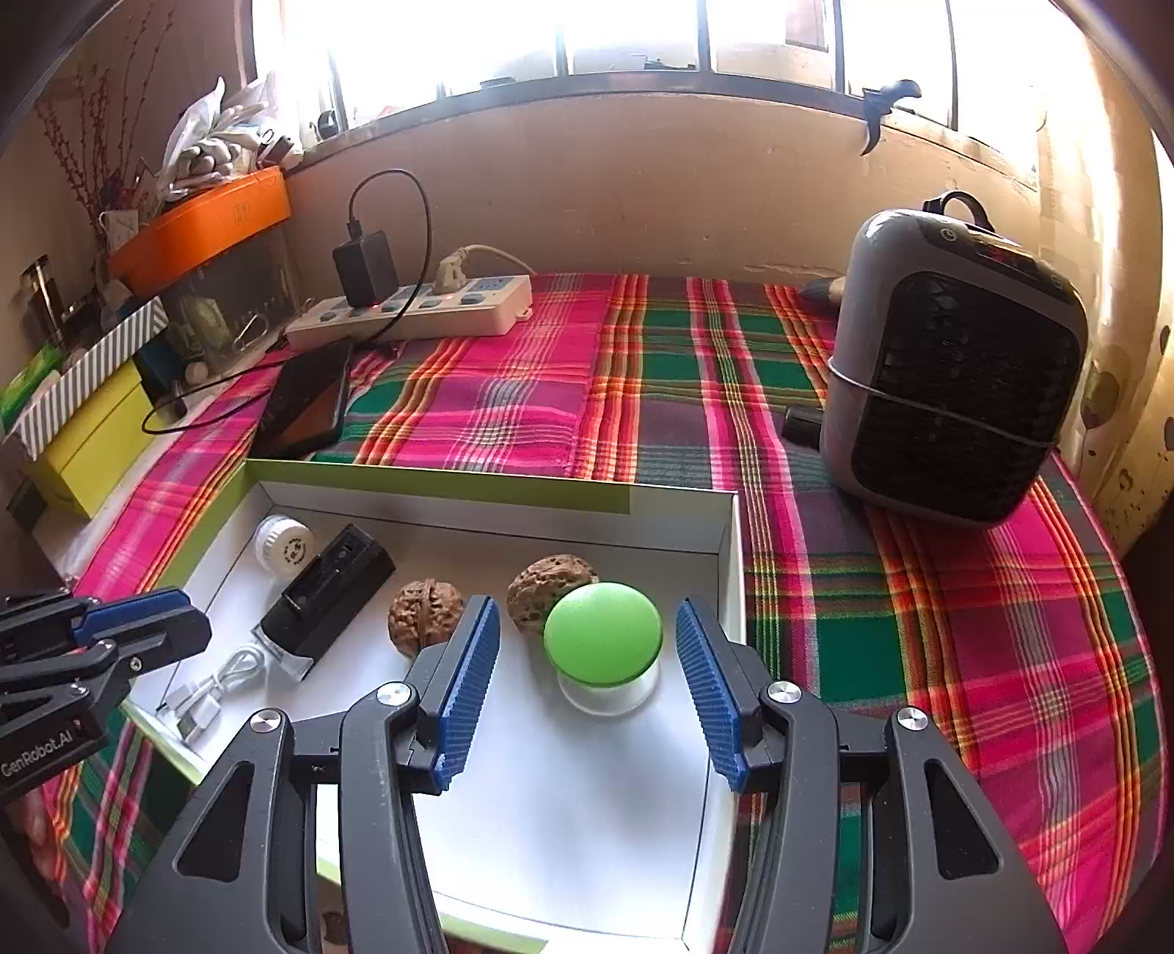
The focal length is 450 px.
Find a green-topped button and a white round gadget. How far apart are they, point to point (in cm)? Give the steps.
Green-topped button: at (601, 637), depth ≈ 12.1 cm
White round gadget: at (283, 544), depth ≈ 16.6 cm
Gap in the image plane ≈ 13.8 cm
Depth gap = 16.6 - 12.1 = 4.5 cm
Straight-line distance = √(gap in the image plane² + depth gap²) = √(13.8² + 4.5²) = 14.5 cm
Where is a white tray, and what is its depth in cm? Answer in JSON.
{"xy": [580, 833], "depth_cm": 10.6}
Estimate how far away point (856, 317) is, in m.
0.139
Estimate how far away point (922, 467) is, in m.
0.149
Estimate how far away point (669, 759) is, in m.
0.120
